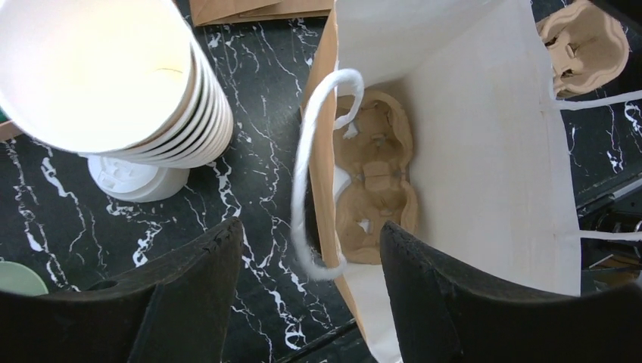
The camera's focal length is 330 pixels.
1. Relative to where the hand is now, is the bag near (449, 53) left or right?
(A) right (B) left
A
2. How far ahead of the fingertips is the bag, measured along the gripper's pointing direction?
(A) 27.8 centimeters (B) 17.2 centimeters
B
